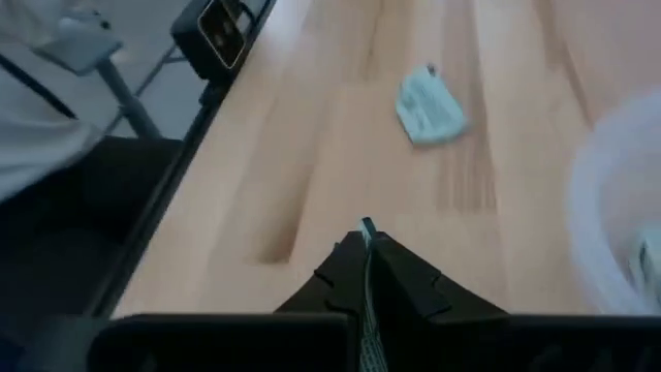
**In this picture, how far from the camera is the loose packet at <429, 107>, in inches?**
Around 7.7 in.

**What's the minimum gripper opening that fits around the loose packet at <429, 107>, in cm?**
Looks like 3.5 cm.

